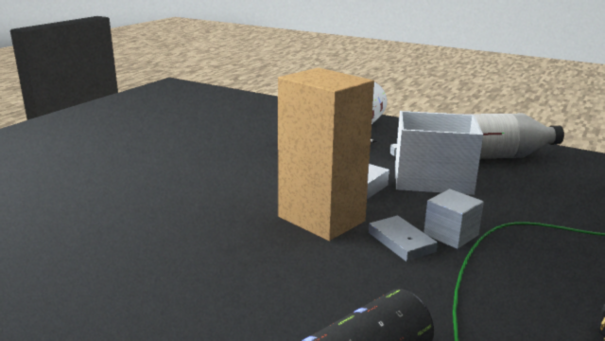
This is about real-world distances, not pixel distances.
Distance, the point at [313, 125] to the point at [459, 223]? 19.3 centimeters
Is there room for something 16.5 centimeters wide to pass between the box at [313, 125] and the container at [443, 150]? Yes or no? No
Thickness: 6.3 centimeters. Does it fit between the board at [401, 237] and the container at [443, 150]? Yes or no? Yes
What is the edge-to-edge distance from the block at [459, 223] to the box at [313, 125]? 7.2 centimeters
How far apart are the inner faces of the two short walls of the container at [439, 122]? 9.8 centimeters
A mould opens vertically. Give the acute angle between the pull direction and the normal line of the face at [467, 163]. 90°
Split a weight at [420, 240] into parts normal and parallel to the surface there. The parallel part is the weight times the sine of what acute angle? 0°
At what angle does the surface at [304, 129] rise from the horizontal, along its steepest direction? 90°
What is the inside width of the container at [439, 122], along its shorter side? 7.8 centimeters
